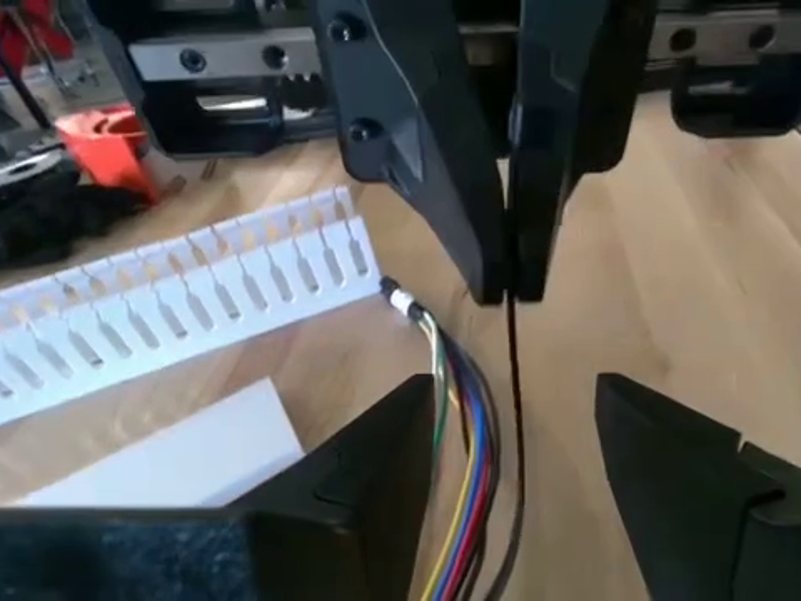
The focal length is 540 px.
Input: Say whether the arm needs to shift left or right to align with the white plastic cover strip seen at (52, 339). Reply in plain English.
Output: In the photo, the white plastic cover strip seen at (52, 339) is found to the left of the gripper.
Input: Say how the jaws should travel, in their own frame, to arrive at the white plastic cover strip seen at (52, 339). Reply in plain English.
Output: The TCP reaches the white plastic cover strip seen at (52, 339) after a tool-frame translation of 21.4 centimeters to the left, 4.8 centimeters down and 14.0 centimeters forward.
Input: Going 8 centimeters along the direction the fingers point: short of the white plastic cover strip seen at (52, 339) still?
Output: Yep.
